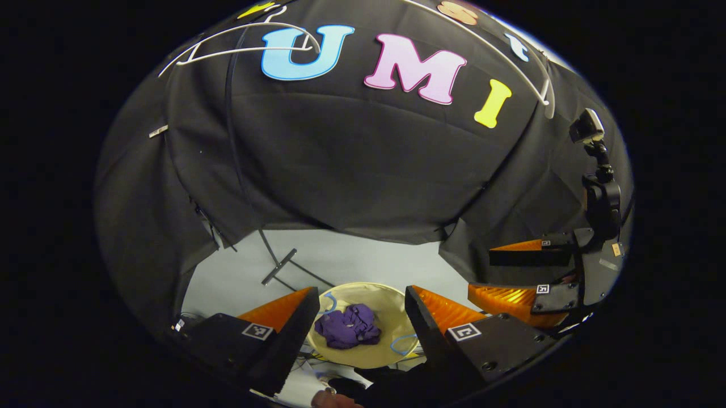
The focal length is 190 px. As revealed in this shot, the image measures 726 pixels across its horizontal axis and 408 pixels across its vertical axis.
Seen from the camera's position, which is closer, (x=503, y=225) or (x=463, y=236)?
(x=503, y=225)

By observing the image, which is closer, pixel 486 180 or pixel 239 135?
pixel 239 135

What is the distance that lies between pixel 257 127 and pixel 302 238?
0.684m

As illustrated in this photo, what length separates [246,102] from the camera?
440 mm

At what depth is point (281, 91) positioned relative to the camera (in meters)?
0.437

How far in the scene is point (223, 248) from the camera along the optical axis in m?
0.968

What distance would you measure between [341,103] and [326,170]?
0.935 feet

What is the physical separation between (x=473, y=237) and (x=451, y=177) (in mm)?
364

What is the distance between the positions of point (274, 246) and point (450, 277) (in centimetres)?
100.1

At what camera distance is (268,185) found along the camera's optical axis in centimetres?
70.0

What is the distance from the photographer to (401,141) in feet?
1.947

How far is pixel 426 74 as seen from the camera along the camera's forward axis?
0.420 metres

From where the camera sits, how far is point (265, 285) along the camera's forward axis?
84.9 cm

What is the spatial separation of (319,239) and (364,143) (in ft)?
2.023

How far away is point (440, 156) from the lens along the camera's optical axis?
24.84 inches

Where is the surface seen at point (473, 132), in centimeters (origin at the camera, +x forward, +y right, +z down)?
(55.4, 44.0, -32.6)

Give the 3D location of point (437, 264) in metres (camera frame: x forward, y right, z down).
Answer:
(0.876, 0.411, 0.358)

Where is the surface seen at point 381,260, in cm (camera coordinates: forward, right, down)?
(87.2, 10.2, 31.3)

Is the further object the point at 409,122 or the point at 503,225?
the point at 503,225

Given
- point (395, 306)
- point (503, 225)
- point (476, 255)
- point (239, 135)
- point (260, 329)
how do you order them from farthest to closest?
point (476, 255)
point (503, 225)
point (239, 135)
point (395, 306)
point (260, 329)

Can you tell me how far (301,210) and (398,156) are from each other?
50.4 centimetres

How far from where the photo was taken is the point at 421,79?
1.428ft

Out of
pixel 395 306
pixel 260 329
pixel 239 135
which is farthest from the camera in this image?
pixel 239 135
